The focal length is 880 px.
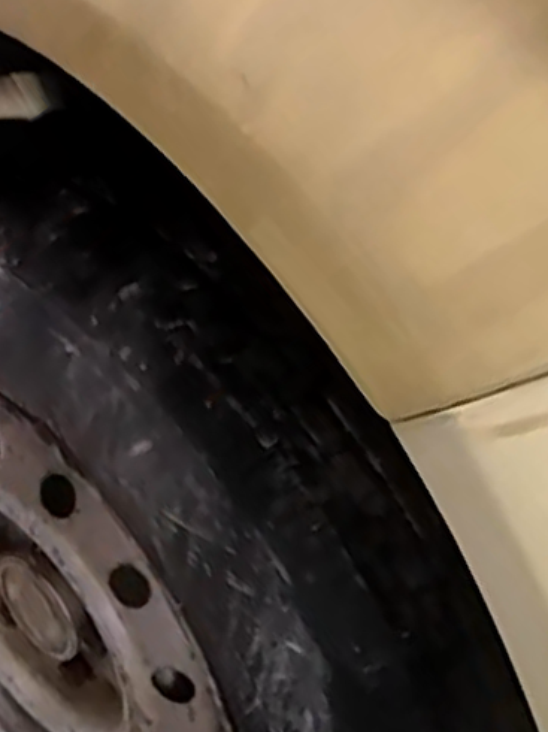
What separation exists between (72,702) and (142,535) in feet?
0.838

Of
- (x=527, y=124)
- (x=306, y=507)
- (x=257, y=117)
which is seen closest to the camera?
(x=527, y=124)

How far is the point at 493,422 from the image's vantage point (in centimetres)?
27.4

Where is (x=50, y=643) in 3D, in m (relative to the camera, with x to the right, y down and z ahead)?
(-0.154, 0.189, 0.608)

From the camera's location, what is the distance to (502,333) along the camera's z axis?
26.4 centimetres

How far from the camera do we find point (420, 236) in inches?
10.41

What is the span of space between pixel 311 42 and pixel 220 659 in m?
0.302

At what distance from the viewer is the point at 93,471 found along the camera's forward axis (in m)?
0.439

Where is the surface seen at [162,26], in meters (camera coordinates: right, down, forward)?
(-0.037, -0.112, 0.279)

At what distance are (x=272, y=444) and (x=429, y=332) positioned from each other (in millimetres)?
135

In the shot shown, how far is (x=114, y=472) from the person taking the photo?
1.390 feet

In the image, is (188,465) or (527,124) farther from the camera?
(188,465)

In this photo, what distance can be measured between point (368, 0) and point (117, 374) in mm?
213

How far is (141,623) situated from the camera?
518mm

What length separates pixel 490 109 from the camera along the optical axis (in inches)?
9.76

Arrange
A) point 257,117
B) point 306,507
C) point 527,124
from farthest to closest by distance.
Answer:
point 306,507
point 257,117
point 527,124

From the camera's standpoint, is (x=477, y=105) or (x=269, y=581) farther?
(x=269, y=581)

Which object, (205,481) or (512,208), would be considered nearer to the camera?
(512,208)

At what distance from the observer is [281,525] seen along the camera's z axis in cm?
39.2

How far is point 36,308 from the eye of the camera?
16.40 inches

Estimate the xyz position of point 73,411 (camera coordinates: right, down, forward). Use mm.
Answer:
(-97, 22, 423)

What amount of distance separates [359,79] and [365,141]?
18 mm

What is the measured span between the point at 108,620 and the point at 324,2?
0.385 m
